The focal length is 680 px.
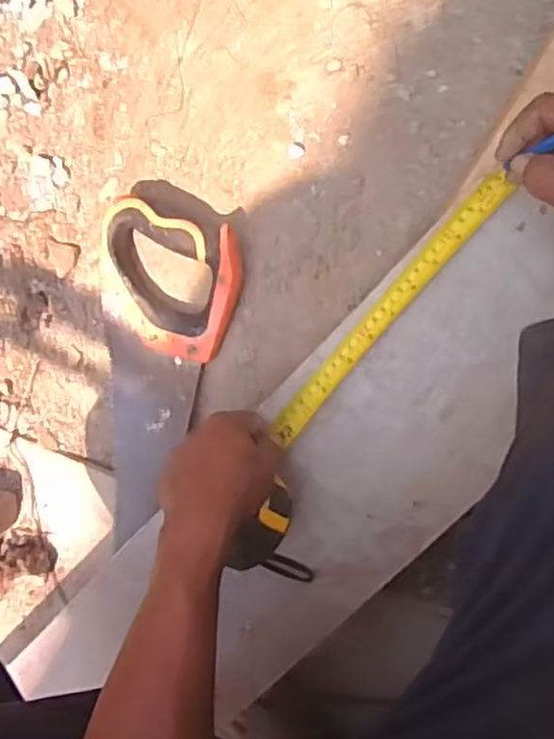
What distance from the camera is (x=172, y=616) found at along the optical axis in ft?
1.303

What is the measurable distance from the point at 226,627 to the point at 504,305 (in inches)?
13.98

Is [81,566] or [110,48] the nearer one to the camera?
[110,48]

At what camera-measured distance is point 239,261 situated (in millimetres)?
587

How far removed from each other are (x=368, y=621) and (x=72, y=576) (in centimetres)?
30.8

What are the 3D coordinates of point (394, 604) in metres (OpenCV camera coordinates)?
(0.111, 0.221, 0.655)

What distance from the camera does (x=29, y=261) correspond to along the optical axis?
2.234 feet

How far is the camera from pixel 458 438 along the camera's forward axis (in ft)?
1.805

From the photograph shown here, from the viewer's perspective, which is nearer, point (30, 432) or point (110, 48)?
point (110, 48)

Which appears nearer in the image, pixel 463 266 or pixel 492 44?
pixel 463 266

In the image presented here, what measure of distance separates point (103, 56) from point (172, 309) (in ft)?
0.825

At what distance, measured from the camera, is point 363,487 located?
0.567 meters

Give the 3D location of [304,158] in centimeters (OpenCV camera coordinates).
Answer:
(2.4, -18.8, 59.9)

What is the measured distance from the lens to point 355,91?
59.3 cm

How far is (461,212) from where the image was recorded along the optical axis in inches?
20.19

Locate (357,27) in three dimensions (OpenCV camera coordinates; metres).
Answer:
(0.070, -0.301, 0.587)

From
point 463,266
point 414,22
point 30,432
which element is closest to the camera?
point 463,266

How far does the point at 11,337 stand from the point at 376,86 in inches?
17.13

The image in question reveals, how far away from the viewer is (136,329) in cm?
61.9

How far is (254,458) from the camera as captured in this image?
19.04 inches

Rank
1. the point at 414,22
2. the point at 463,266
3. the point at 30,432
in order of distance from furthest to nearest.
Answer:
the point at 30,432, the point at 414,22, the point at 463,266

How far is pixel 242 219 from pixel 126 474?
27.3 cm

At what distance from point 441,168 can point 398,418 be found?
0.751ft
